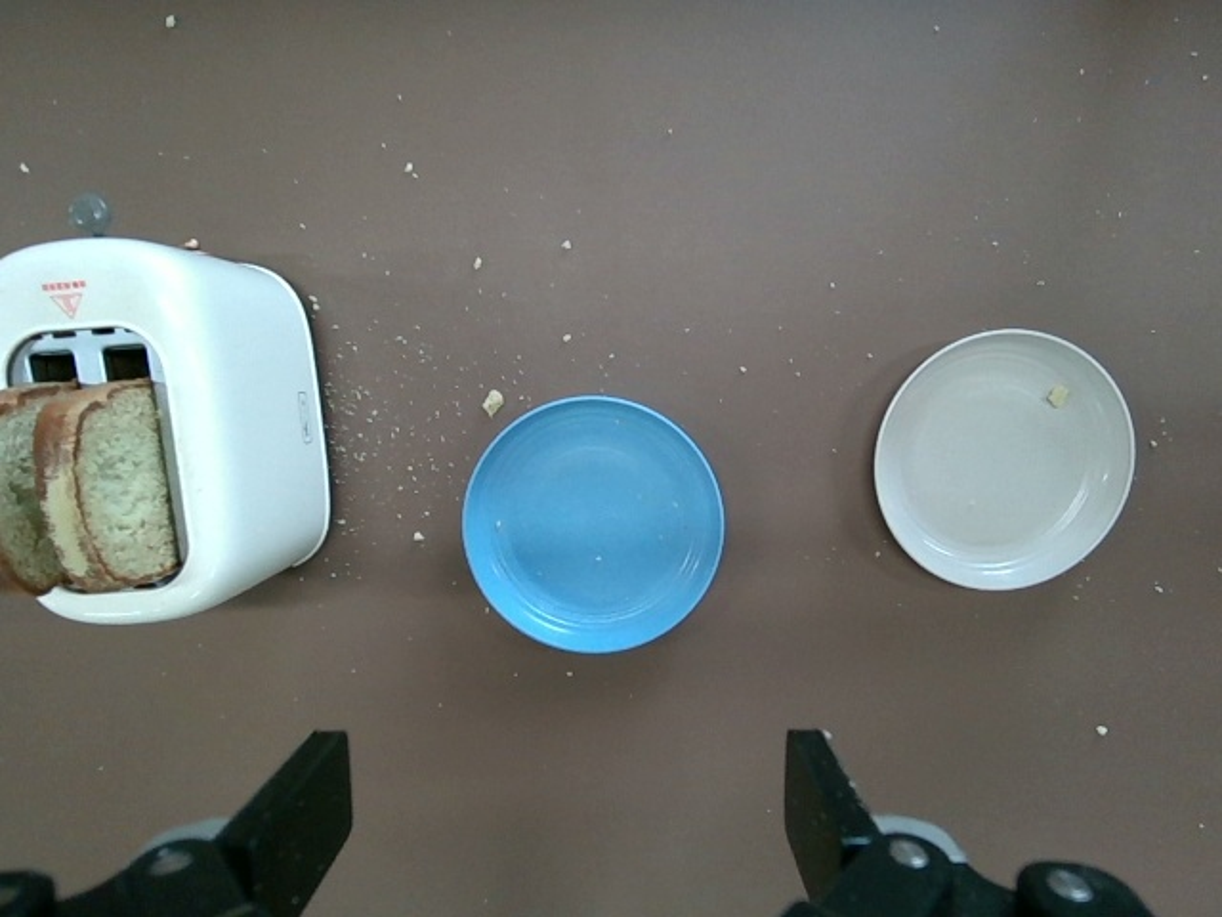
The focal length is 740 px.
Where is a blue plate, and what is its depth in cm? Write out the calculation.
Location: (592, 514)
Edge pixels: (502, 433), (684, 616)
Apparent span = sqrt((684 - 502)^2 + (616 - 433)^2) = 258 px
True span ≈ 19.8 cm
Depth = focal length * true span / apparent span = 740 * 19.8 / 258 = 56.8 cm
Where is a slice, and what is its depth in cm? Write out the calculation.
Location: (100, 459)
Edge pixels: (88, 388), (118, 588)
Apparent span = sqrt((118 - 88)^2 + (588 - 388)^2) = 202 px
True span ≈ 10.9 cm
Depth = focal length * true span / apparent span = 740 * 10.9 / 202 = 39.9 cm
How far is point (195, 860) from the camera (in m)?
0.10
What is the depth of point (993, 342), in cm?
55.6
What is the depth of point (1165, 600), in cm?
59.2
